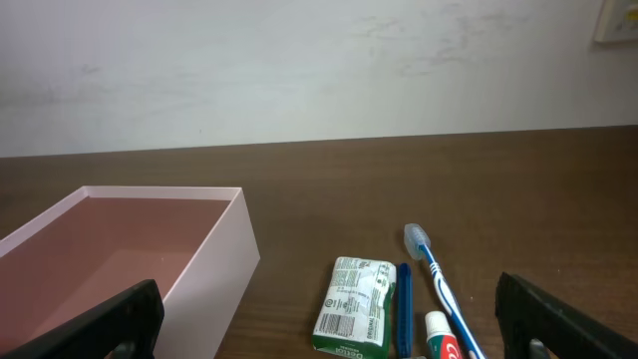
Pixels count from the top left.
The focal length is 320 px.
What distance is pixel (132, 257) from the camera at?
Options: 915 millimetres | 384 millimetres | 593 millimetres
384 millimetres
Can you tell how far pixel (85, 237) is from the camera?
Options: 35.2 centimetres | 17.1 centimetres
35.2 centimetres
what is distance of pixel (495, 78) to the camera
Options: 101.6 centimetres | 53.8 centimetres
53.8 centimetres
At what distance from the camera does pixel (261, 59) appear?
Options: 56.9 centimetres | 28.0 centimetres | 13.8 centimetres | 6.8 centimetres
56.9 centimetres
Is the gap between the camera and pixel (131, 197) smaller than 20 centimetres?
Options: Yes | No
No
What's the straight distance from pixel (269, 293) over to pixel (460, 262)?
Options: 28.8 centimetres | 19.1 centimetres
19.1 centimetres
